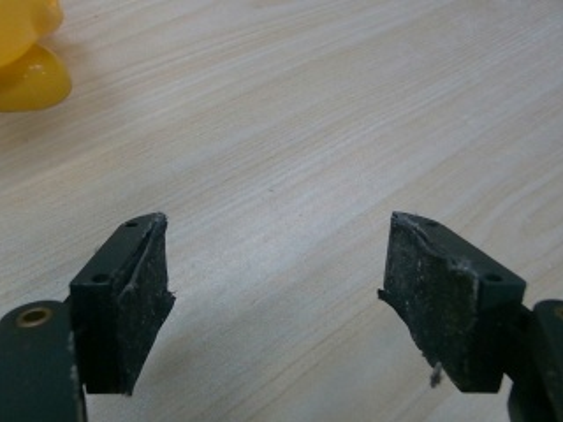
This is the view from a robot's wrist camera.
1. Quick one: the spot at (261, 329) nearer the lens than the spot at (106, 122)? Return a boolean.
True
2. Quick one: the spot at (363, 129) nearer the lens than the spot at (99, 174)? Return a boolean.
False
3. Depth estimate for the spot at (2, 72), please. I need it in centimetres. Roughly is fine. Number only.
14
4. Compute the depth of the spot at (273, 262) in camera coordinates. I need it in centimetres. Roughly is fine. Number only.
14
5. Say whether the spot at (171, 268) is located less than 20cm from the camera that shot this. Return a boolean.
True
